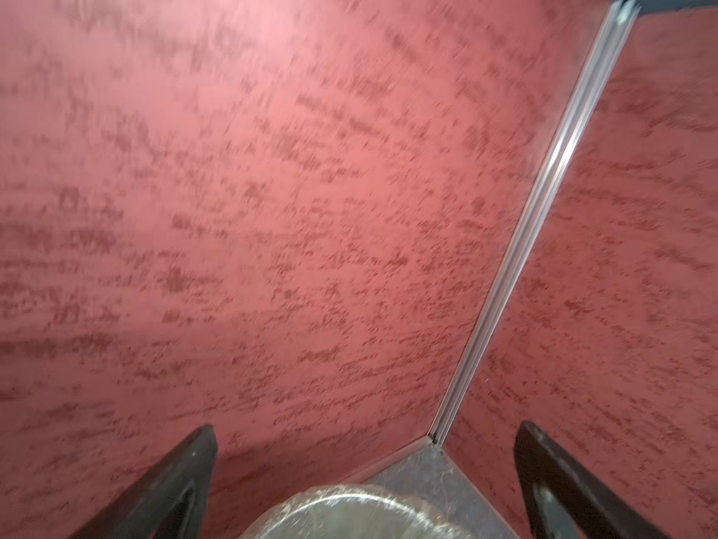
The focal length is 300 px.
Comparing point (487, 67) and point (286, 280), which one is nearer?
point (286, 280)

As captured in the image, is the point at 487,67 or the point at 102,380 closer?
the point at 102,380

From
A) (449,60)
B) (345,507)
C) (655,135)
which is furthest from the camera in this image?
(655,135)

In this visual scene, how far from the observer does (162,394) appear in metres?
0.318

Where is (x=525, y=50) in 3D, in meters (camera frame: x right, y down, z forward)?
(0.238, -0.292, 0.425)

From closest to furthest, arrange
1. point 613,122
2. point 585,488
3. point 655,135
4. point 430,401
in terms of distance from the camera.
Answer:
point 585,488 → point 655,135 → point 613,122 → point 430,401

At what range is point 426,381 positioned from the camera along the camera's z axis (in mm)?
683

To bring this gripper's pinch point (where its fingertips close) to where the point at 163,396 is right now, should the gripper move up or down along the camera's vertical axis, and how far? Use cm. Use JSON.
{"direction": "down", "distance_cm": 7.3}

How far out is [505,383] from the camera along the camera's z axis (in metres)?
0.695

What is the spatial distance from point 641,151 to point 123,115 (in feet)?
2.380

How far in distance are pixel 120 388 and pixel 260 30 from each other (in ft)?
1.049

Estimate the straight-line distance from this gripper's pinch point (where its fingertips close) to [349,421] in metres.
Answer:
0.505

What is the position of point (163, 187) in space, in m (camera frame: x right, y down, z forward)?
(-0.154, -0.061, 0.242)

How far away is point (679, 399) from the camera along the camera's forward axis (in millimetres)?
478

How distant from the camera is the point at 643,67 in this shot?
0.512 meters

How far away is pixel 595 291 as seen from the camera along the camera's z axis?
565 millimetres

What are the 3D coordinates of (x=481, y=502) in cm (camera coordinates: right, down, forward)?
(27.1, 47.8, 66.3)

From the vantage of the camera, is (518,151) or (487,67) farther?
(518,151)

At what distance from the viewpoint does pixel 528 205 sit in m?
0.627

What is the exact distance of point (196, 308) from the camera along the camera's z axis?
299mm

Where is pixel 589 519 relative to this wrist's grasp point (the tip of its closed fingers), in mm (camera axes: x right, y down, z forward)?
(48, 0, -30)

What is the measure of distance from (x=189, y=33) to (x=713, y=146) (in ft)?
2.305

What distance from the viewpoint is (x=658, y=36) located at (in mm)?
497

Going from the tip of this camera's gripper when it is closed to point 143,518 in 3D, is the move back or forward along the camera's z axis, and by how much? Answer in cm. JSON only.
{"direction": "back", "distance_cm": 2.9}

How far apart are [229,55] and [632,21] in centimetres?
69.9

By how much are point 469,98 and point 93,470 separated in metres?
0.580

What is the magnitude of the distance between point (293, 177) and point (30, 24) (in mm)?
181
